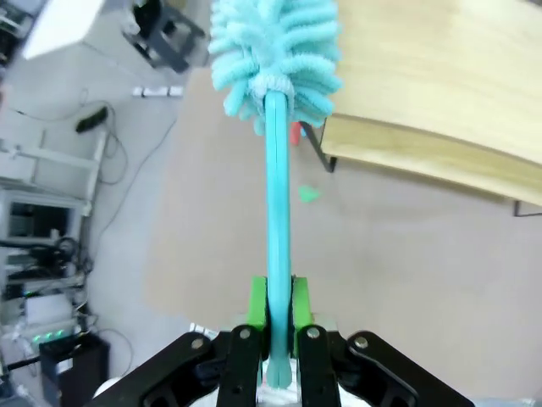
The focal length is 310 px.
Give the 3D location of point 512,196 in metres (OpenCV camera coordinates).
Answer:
(0.349, -0.018, 0.357)

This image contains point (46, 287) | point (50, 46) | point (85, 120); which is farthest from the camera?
point (85, 120)

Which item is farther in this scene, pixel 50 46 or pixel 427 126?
pixel 50 46

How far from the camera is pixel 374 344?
0.319 feet

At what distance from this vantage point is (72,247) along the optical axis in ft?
5.79

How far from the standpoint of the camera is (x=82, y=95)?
2039 mm

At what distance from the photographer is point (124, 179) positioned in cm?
181.7

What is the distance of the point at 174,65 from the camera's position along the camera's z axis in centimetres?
171.2

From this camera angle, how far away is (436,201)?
536 millimetres

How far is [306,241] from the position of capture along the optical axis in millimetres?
602

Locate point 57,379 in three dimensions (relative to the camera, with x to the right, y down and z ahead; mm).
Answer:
(-1342, 1050, 1333)

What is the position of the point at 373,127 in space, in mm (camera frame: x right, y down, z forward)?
(142, -117, 421)

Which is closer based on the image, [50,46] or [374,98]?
[374,98]

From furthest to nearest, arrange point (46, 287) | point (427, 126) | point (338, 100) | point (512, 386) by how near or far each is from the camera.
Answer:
point (46, 287) > point (512, 386) > point (338, 100) > point (427, 126)

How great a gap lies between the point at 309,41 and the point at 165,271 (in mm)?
663

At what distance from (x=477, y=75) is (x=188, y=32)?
77.30 inches

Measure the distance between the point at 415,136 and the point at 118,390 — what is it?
0.44 meters

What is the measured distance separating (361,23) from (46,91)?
319.9 cm

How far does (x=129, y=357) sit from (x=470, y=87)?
2.21 meters

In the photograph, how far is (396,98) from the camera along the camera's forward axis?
0.24 meters

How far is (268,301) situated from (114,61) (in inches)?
73.09

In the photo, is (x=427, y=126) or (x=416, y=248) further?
(x=416, y=248)

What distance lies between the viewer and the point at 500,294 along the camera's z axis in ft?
1.59
